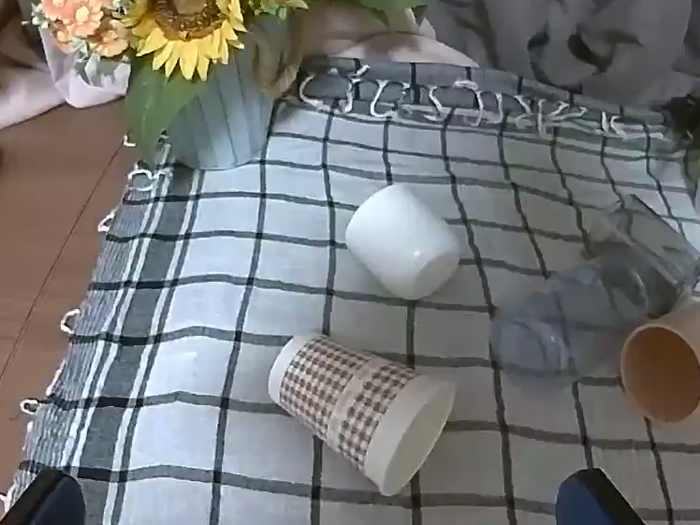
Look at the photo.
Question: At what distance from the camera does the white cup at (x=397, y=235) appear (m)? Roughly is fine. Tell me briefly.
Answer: The white cup at (x=397, y=235) sits about 0.40 m away.

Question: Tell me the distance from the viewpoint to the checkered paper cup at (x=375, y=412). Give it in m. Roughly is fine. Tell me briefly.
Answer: I'd say 0.30 m.

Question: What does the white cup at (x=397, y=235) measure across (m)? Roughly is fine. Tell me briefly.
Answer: Probably around 0.08 m.

